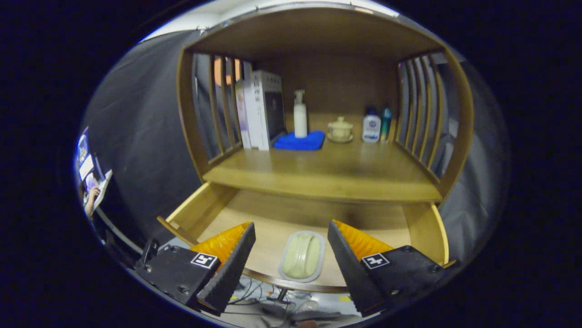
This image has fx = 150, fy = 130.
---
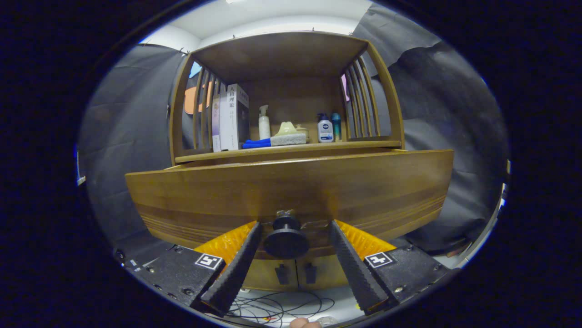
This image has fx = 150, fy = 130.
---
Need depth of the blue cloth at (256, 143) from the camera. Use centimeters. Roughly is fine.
That's 46 centimeters.
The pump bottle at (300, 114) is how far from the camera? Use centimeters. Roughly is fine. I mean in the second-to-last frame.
46 centimeters from the camera.
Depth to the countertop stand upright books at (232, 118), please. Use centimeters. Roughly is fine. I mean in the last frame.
That's 44 centimeters.
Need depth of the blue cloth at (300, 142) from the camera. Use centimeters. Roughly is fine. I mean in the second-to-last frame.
Somewhere near 42 centimeters.
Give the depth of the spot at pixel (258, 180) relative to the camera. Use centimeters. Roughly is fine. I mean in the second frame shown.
Looks like 13 centimeters.
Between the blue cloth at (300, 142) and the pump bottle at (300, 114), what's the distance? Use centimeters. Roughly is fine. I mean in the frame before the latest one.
Roughly 12 centimeters.
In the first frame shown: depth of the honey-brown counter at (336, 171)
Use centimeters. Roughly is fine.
30 centimeters or so.
